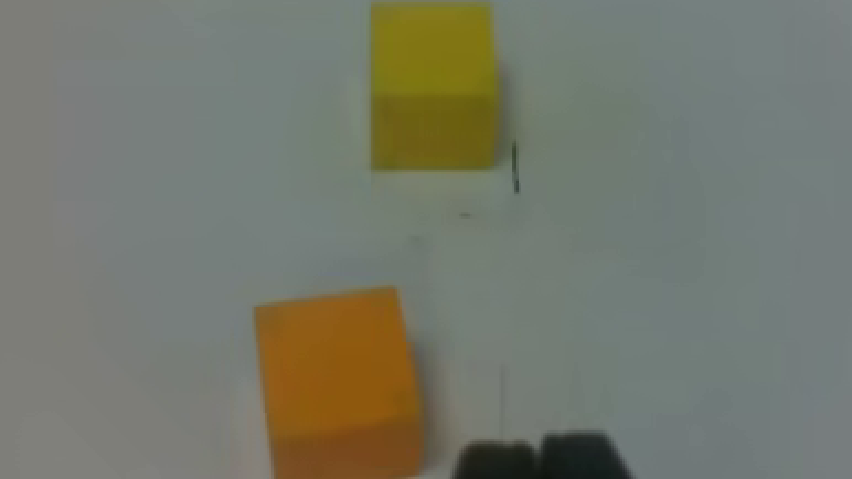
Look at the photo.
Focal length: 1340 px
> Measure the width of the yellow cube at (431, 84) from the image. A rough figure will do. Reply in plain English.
Probably around 4 cm.
